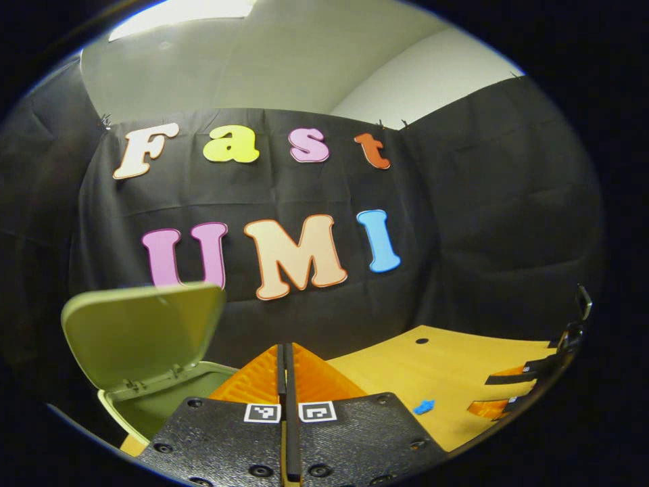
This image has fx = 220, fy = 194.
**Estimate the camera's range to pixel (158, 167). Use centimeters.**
About 57.0 centimeters.

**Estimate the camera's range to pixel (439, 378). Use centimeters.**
About 43.5 centimeters.

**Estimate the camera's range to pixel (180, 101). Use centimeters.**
About 133.9 centimeters.

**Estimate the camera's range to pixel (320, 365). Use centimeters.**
About 10.5 centimeters.

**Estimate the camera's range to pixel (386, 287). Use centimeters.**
About 83.5 centimeters.

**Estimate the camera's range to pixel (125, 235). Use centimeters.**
About 47.5 centimeters.

